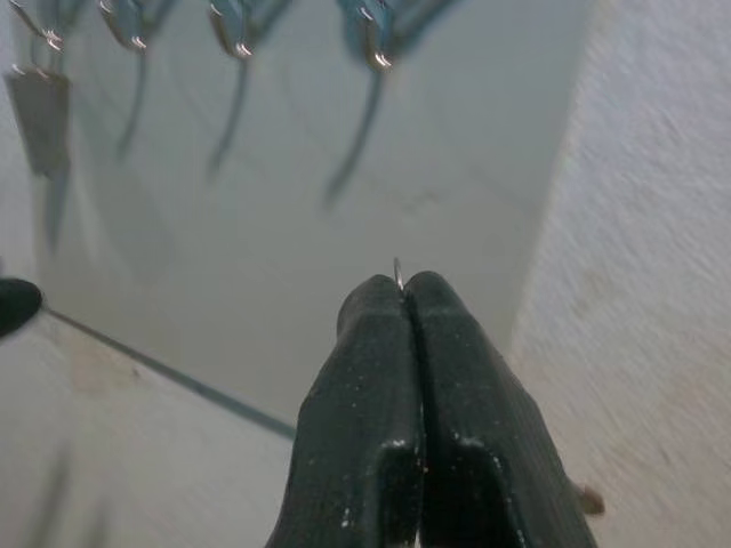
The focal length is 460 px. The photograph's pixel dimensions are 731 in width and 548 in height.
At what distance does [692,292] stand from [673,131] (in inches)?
1.80

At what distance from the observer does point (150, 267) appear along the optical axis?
9.47 inches

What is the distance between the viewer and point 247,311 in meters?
0.21

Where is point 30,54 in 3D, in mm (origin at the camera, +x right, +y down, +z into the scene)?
(-177, -114, 247)

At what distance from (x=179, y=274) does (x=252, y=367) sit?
59 millimetres

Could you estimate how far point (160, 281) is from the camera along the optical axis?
0.784 feet

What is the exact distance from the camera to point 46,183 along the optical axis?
0.881 ft

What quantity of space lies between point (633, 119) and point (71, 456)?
39.7cm

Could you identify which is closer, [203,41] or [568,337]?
[568,337]

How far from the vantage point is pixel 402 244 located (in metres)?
0.17

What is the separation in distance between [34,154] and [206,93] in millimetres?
105

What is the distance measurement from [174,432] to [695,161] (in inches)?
10.77

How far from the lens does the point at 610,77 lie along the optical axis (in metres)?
0.13

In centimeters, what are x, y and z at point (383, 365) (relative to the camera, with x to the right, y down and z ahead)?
(0.3, 1.3, 6.5)

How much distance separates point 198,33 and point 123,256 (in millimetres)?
123

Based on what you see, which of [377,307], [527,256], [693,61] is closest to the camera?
[377,307]

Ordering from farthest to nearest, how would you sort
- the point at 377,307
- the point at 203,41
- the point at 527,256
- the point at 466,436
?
the point at 203,41 > the point at 527,256 > the point at 377,307 > the point at 466,436

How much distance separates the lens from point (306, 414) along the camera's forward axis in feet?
0.20

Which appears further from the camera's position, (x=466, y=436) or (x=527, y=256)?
(x=527, y=256)

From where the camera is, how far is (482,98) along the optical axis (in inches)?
5.70

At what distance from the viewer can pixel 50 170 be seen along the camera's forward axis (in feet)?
0.79

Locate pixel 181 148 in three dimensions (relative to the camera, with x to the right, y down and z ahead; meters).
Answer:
(-0.083, -0.055, 0.210)

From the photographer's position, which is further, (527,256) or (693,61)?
(527,256)
